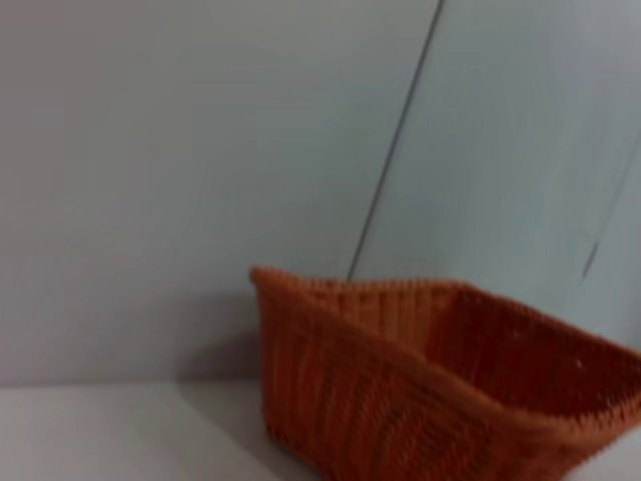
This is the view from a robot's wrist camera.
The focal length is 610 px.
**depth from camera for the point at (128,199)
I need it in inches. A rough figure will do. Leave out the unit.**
16

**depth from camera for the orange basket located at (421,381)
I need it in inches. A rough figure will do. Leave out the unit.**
13

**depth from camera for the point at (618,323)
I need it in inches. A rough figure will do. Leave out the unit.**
36

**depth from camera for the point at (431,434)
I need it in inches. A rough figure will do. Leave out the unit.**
13

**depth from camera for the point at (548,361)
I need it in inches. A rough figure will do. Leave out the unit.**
22

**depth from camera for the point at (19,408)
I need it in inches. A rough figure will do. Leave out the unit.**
15

